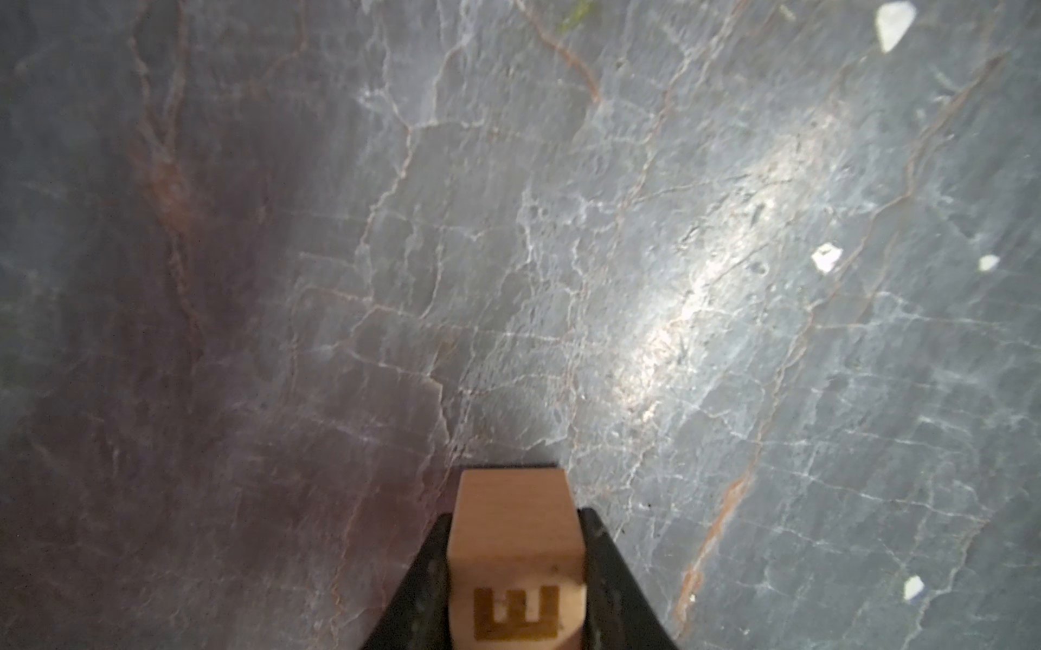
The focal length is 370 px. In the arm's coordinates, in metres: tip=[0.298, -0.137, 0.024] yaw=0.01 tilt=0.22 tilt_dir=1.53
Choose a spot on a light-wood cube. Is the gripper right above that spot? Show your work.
Light-wood cube: pixel (515, 540)
Going straight down, the gripper lands at: (516, 528)
Gap right in the picture ≈ 0.000 m
Gap up in the picture ≈ 0.009 m (measured parallel to the ground, though from here the point appears below the landing spot)
Picture right, in the arm's axes = (cos(yaw), sin(yaw)) = (cos(0.01), sin(0.01)) = (1.000, 0.010)
Picture up, in the arm's axes = (-sin(yaw), cos(yaw)) = (-0.010, 1.000)
Move = gap right × picture right + gap up × picture up = 0.000 × (1.000, 0.010) + 0.009 × (-0.010, 1.000) = (0.000, 0.009) m
Goal = tip + move = (0.298, -0.137) + (0.000, 0.009) = (0.298, -0.128) m
Length of the move = √(0.000² + 0.009²) = 0.009 m
Lined up (within 0.02 m)? 0.009 < 0.02, so yes
